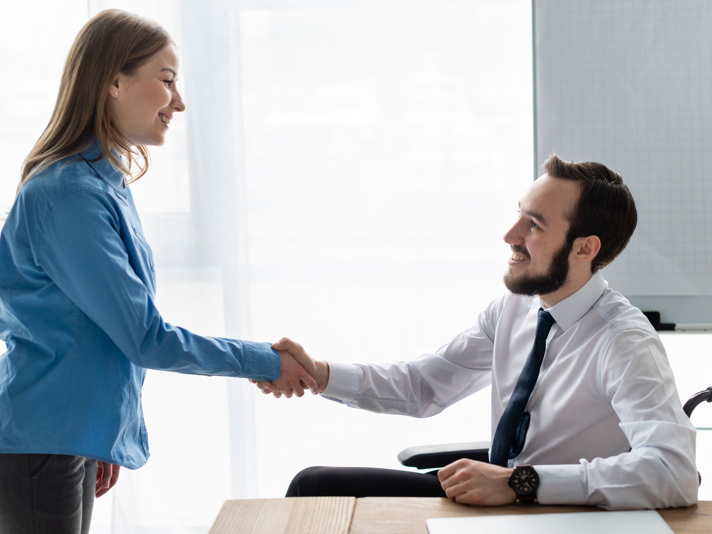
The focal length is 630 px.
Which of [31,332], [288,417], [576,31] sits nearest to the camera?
[31,332]

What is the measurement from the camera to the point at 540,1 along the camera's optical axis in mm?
2075

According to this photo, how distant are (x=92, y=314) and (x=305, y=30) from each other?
1501 mm

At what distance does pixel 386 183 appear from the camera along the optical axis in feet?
7.68

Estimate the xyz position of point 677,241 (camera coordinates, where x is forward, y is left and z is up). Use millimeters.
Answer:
(2056, -1067, 84)

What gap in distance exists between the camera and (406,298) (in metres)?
2.38

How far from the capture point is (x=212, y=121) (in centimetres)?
234

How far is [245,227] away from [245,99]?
48 centimetres

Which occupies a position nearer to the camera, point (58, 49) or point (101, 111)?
point (101, 111)

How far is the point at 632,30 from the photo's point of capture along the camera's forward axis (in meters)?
2.05

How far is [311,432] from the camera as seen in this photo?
2.47 m

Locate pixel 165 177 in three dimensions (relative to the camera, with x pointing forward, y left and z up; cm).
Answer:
(238, 72, 34)

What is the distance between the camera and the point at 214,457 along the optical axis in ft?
8.11

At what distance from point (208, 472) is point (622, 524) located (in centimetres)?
182

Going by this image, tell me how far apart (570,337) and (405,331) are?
1002mm

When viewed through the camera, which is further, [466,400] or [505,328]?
[466,400]

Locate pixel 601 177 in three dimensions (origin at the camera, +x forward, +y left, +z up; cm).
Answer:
(149, -59, 21)

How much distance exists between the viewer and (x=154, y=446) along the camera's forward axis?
2.44 m

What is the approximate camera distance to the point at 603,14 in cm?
206

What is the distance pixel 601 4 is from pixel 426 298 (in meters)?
1.17

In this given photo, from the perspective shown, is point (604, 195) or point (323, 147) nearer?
point (604, 195)

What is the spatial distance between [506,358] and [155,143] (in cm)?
101

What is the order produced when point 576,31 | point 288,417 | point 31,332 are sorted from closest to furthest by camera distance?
1. point 31,332
2. point 576,31
3. point 288,417
